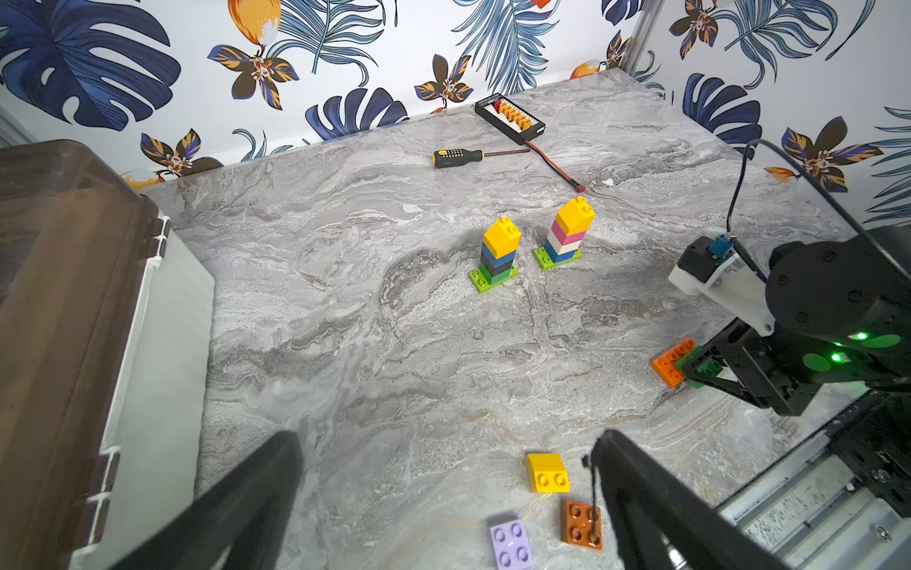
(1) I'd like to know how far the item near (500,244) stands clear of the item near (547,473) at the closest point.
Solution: 7.5 inches
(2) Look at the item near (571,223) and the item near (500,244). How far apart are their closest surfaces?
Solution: 1.6 inches
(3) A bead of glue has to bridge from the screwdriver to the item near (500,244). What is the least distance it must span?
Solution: 8.6 inches
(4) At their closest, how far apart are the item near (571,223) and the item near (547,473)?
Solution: 9.1 inches
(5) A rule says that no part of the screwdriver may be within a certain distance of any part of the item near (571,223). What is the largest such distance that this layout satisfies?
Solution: 8.0 inches
